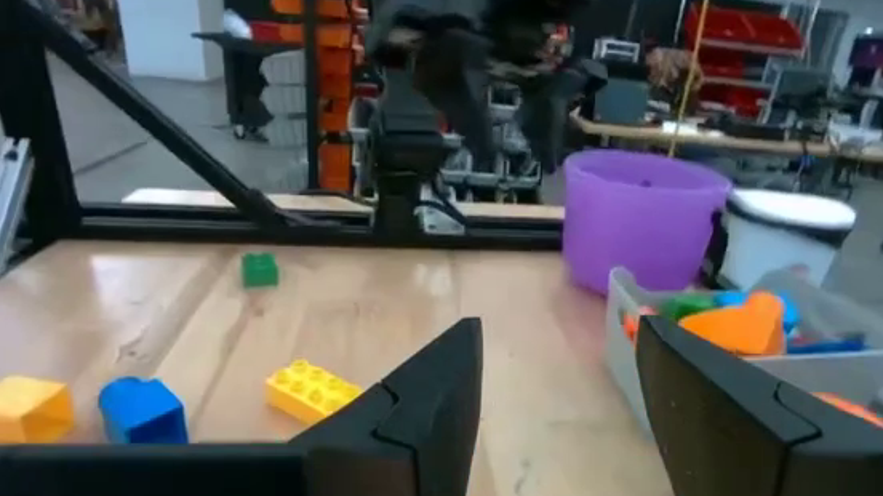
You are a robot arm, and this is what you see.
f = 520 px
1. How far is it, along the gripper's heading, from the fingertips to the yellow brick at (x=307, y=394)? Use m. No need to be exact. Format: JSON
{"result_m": 0.19}
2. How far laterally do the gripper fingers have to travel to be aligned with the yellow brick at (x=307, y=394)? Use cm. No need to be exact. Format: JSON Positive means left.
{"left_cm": 14}
